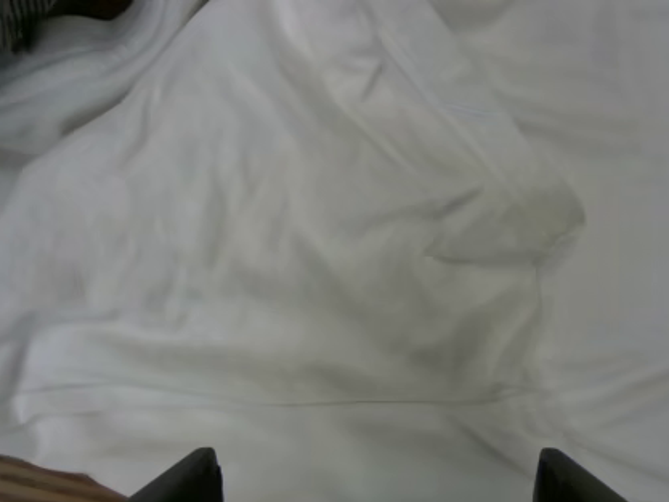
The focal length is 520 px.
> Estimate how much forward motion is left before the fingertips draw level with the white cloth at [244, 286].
4.0 inches
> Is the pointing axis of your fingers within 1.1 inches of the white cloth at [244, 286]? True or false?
false
